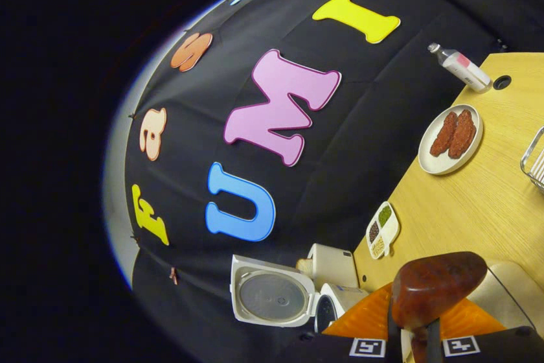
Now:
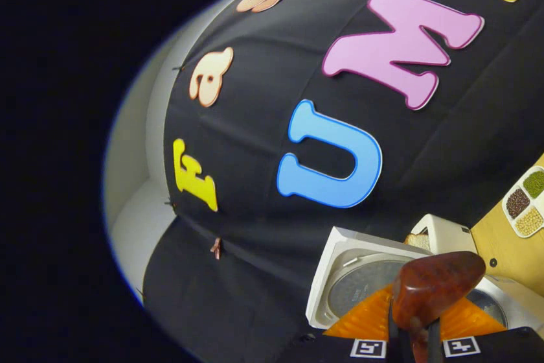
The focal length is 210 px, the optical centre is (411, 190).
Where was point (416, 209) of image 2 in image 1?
[304, 240]
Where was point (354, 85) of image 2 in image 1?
[247, 149]
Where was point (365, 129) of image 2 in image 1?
[259, 184]
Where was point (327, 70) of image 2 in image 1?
[227, 139]
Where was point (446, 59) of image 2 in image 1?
[308, 122]
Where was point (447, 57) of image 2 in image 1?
[309, 119]
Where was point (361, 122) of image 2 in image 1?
[256, 178]
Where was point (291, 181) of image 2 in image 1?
[215, 223]
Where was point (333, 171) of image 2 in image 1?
[243, 215]
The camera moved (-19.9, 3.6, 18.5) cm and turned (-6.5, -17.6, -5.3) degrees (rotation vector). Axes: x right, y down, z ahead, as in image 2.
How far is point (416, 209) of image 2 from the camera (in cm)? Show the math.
Match in image 1: (304, 240)
Lens distortion: too large to triangulate
Depth by eye ≈ 62.6 cm
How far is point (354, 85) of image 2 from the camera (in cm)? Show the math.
Match in image 1: (247, 149)
Lens distortion: too large to triangulate
Depth by eye ≈ 43.7 cm
